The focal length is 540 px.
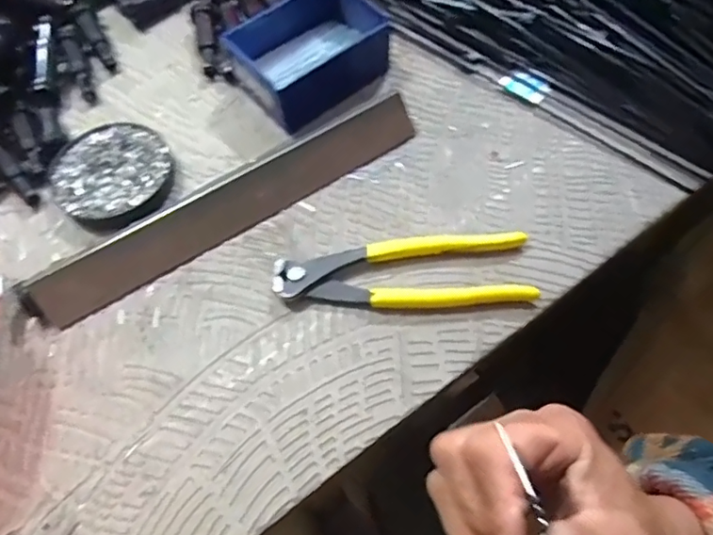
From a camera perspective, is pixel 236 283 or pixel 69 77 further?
pixel 69 77

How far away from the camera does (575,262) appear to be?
0.358 metres

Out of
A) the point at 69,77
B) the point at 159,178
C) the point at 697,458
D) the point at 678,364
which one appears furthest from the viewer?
the point at 678,364

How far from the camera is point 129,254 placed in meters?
0.377

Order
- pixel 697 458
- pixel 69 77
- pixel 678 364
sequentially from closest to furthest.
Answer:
pixel 697 458, pixel 69 77, pixel 678 364

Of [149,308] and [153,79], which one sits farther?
[153,79]

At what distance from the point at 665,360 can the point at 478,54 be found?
44.5 centimetres

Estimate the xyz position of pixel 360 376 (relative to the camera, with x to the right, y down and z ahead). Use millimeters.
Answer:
(2, 66, 329)

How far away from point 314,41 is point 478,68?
136 millimetres

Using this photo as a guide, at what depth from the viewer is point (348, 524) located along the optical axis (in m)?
0.859

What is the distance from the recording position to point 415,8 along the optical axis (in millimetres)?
474

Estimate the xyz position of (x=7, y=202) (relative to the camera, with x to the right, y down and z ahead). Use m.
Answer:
(-0.257, -0.048, 0.398)

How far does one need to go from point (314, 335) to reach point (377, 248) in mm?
70

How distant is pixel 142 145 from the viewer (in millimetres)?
403

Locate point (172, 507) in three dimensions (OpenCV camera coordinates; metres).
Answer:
(-0.101, 0.132, 0.299)

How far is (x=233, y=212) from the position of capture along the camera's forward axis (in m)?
0.406

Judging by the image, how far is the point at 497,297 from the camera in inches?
13.23

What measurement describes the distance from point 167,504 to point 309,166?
248mm

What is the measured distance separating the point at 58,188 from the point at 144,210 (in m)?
0.062

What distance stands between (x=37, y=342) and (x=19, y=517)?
0.343 ft

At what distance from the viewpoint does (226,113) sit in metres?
0.434

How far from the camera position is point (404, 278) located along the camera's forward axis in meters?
0.360
